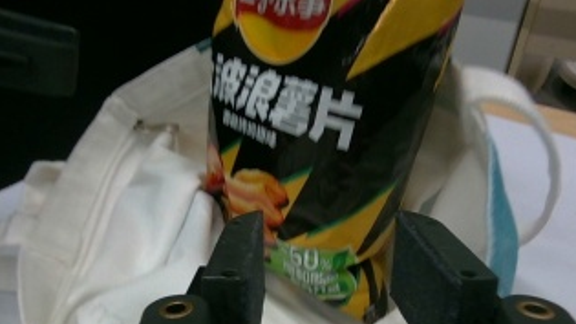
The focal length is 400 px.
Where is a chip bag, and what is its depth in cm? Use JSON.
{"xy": [330, 64], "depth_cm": 16.9}
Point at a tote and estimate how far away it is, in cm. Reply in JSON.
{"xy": [112, 231], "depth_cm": 25.2}
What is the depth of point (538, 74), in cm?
158.2
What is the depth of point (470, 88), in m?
0.17
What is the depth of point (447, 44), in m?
0.16
